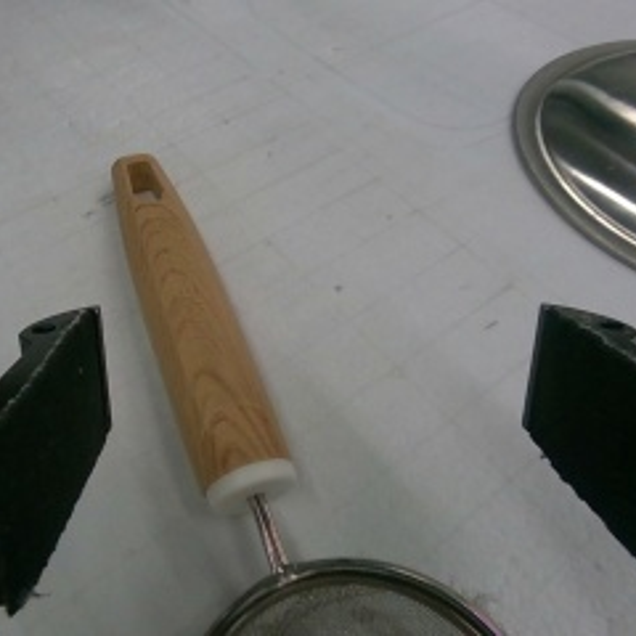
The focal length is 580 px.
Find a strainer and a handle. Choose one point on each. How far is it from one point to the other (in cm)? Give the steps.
Strainer: at (345, 597), depth ≈ 11.6 cm
Handle: at (213, 377), depth ≈ 13.3 cm
Difference in the image plane ≈ 5.1 cm
Depth difference = 13.3 - 11.6 = 1.7 cm
Distance = sqrt(difference in the image plane^2 + depth difference^2) = sqrt(5.1^2 + 1.7^2) = 5.4 cm
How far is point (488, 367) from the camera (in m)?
0.16
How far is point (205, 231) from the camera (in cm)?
18.9
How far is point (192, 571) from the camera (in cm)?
12.8
